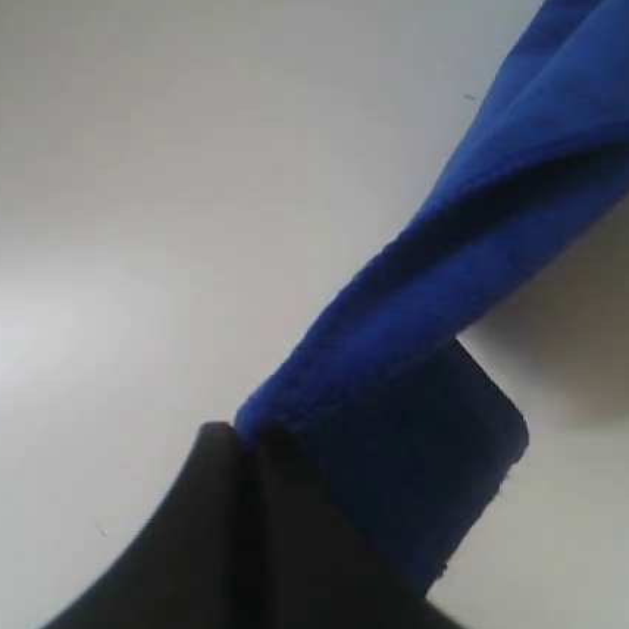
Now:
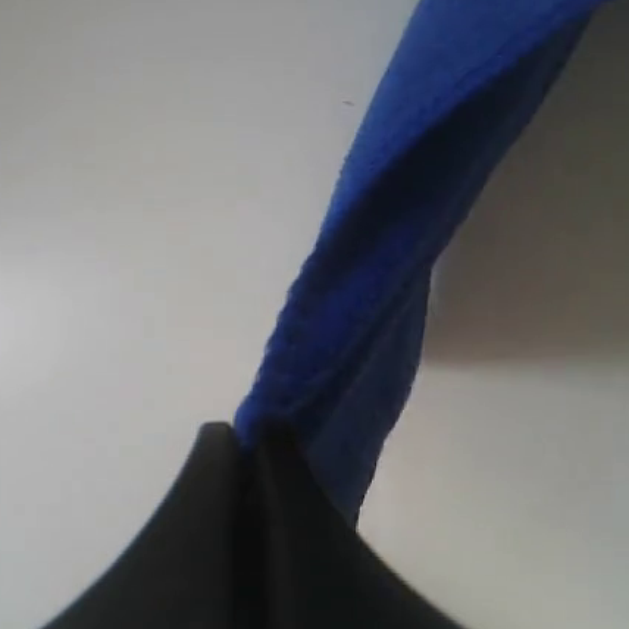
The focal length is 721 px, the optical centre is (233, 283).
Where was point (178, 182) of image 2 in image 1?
[296, 192]
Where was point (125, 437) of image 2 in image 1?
hidden
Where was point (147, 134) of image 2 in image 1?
[262, 145]
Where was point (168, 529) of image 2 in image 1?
on the gripper
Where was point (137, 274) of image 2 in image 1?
[258, 286]
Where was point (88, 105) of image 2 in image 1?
[201, 120]
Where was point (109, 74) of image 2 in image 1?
[220, 87]
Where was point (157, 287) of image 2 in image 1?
[280, 299]
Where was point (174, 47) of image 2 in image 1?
[285, 55]
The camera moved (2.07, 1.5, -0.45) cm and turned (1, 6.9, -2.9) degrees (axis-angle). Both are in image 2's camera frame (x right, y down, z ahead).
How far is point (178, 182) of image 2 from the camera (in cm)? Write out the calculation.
In image 1: (296, 192)
Lens distortion: small
Without the rotation = (296, 192) rotated by (-1, -6.9, 2.9) degrees = (213, 206)
Shift in x = 213 - 178 = 35 px
Pixels from centre = 213 - 233 = -20 px
Depth = (focal length · move right - pixels from centre · move ahead) / shift = (721 · 2.07 - (-20) · (-0.45)) / 35 = (1492.47 - 9) / 35 = 1483.47 / 35 = 42.4 cm
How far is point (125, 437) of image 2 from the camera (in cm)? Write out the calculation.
In image 1: hidden, so can't triangulate
Estimated depth ≈ 44.2 cm
